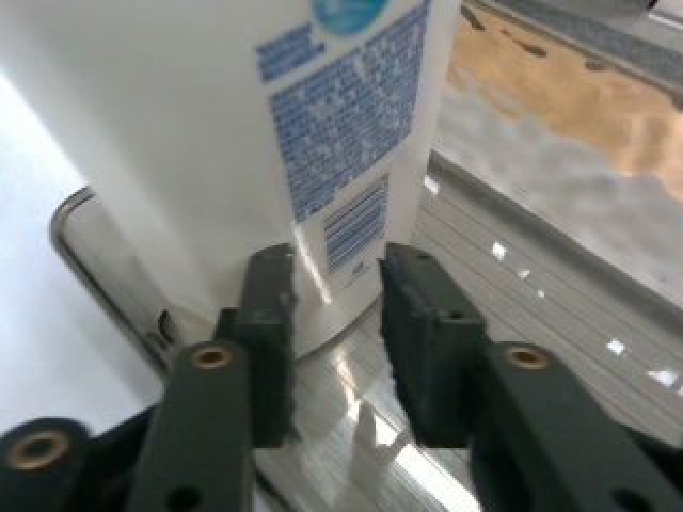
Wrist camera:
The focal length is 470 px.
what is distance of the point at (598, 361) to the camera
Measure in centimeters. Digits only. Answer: 17.7
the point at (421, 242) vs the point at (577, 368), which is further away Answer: point at (421, 242)
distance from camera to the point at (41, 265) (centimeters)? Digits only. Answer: 19.5
